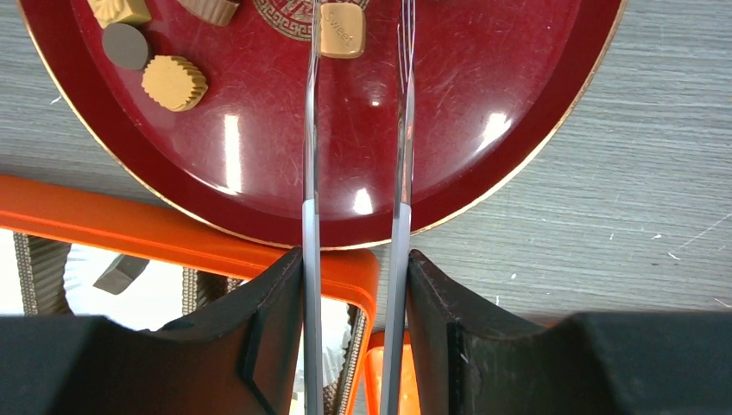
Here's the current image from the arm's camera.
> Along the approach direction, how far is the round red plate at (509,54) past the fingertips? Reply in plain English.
Moving straight along its axis, the tool tip reaches the level of the round red plate at (509,54) after 11.0 centimeters.
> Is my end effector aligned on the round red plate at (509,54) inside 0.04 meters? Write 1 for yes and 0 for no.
0
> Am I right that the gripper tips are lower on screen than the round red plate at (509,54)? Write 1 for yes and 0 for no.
1.
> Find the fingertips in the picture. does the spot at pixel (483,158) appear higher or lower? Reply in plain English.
In the picture, the spot at pixel (483,158) appears higher than the fingertips.
